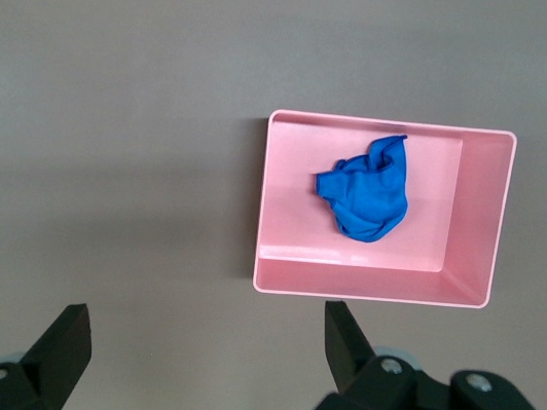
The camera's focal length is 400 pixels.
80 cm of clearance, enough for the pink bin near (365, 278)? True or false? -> true
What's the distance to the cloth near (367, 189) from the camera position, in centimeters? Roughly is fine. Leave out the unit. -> 57
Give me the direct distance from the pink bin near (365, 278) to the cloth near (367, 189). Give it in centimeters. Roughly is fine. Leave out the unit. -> 14
